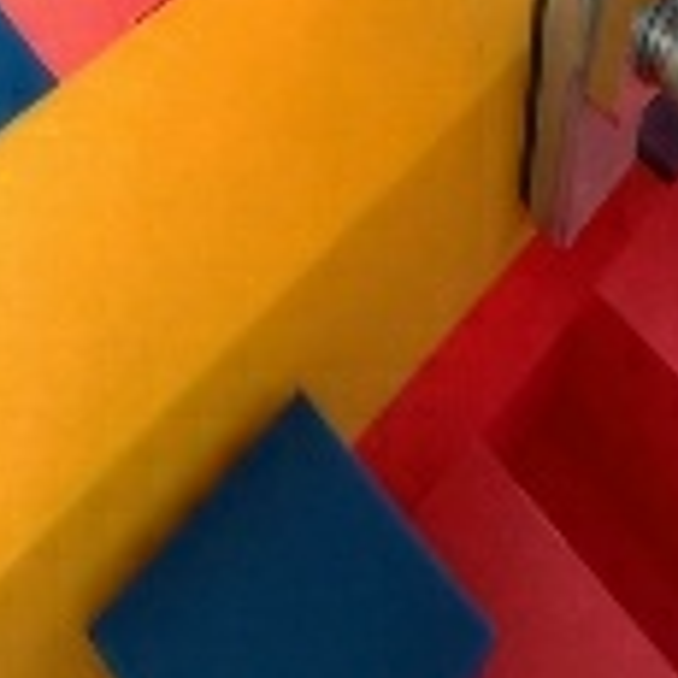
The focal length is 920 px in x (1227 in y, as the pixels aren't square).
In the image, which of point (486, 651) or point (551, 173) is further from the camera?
point (551, 173)

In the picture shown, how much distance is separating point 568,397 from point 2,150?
13.2 centimetres

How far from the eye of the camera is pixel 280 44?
114mm

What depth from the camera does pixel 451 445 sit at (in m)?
0.176

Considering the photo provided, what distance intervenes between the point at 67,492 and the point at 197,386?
1.4cm

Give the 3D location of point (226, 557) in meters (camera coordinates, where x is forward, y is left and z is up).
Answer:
(0.101, 0.012, -0.017)

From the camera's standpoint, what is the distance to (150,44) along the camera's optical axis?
114 millimetres

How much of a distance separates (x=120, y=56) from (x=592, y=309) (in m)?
0.104

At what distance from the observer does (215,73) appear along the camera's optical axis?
0.368ft

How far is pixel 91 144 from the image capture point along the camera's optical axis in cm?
10.7

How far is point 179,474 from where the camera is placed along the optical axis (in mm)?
100

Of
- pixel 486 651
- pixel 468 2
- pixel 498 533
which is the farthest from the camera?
pixel 498 533

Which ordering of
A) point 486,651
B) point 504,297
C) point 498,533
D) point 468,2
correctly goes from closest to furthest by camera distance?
point 486,651 → point 468,2 → point 498,533 → point 504,297

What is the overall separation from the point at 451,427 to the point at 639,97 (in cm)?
7.3

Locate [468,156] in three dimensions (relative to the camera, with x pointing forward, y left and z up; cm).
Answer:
(11.6, -1.7, 1.7)

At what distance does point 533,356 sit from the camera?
0.598 ft

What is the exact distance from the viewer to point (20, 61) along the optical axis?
0.411 feet

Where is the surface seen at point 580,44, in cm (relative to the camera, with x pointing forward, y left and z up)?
(10.8, -2.9, 2.7)

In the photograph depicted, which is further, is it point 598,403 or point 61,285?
point 598,403

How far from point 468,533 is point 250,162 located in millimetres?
73

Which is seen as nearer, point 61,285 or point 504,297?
point 61,285

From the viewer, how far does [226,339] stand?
96mm

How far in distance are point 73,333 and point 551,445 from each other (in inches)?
5.50
